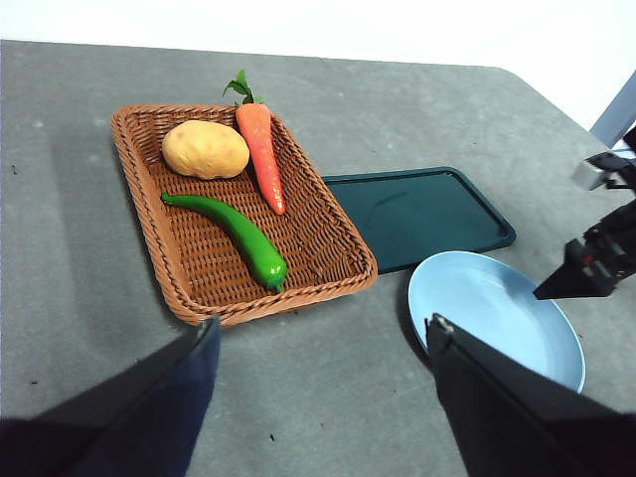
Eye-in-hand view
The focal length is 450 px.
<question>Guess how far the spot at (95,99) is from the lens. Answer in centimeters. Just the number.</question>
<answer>57.6</answer>
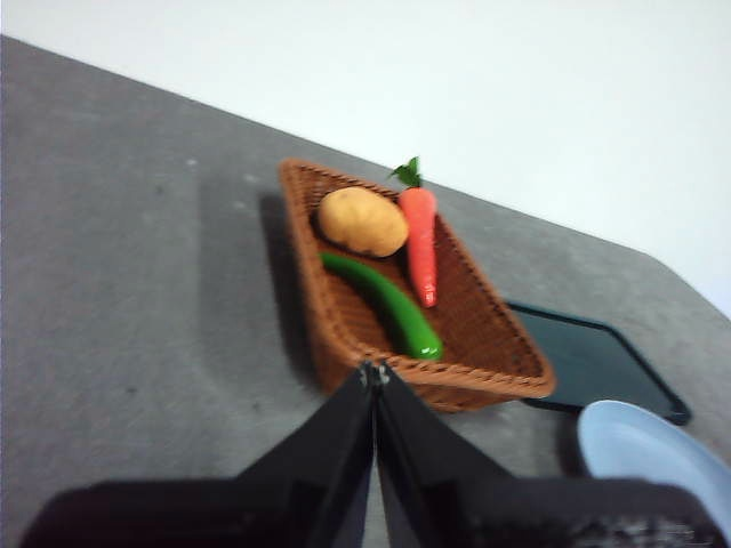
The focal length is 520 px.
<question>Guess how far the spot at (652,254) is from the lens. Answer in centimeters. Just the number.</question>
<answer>117.5</answer>
